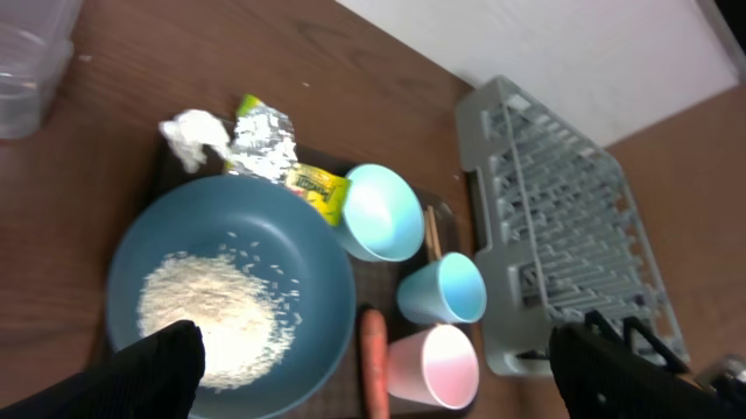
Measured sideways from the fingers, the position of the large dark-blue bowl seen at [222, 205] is 0.142 meters left.
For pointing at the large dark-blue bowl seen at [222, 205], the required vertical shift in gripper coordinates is down.
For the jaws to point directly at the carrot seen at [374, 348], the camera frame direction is down.
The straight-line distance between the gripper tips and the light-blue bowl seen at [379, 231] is 0.387 meters.
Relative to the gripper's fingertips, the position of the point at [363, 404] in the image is lower.
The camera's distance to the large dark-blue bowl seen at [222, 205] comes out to 0.350 meters.
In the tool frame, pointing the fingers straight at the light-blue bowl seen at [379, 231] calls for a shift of 0.004 meters right and 0.164 meters down.
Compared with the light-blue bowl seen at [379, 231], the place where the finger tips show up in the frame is lower.
